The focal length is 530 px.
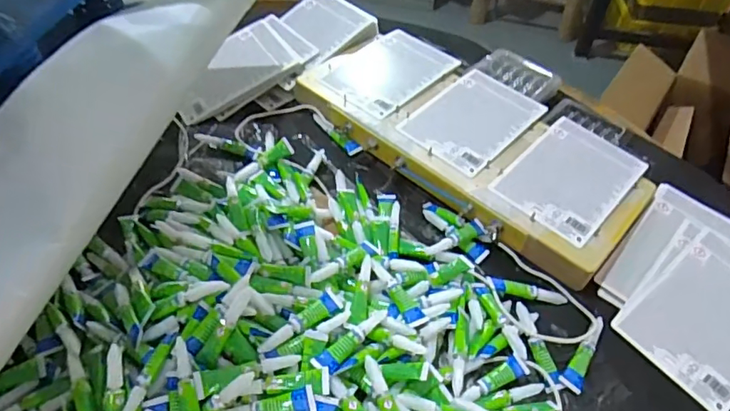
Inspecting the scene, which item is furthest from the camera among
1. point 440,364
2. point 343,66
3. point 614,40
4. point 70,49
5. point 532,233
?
point 614,40

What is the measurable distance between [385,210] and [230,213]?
0.550 feet

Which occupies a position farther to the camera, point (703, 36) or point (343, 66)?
point (703, 36)

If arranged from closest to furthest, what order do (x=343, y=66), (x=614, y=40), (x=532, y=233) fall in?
(x=532, y=233)
(x=343, y=66)
(x=614, y=40)

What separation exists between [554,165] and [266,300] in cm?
35.6

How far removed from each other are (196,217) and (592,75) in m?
2.080

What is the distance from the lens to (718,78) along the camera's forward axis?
4.632 ft

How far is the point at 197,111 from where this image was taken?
2.211 feet

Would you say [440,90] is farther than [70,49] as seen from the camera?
Yes

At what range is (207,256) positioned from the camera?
0.490 m

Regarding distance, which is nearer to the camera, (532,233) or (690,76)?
(532,233)

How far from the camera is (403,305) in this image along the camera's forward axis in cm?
47.4

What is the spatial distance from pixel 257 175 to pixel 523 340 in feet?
1.078

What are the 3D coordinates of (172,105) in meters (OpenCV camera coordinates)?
(-0.179, -0.093, 0.492)

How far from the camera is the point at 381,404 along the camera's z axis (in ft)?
1.344

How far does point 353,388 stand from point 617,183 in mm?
373

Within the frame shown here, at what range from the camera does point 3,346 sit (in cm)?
33.1

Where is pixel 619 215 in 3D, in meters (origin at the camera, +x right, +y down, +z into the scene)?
(0.271, 0.010, 0.559)

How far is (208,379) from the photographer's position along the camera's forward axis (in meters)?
0.411

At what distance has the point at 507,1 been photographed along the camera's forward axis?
2.488 meters

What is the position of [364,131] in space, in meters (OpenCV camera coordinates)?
(0.000, -0.089, 0.634)

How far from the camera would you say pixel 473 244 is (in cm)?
56.3

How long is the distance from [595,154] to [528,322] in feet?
0.766
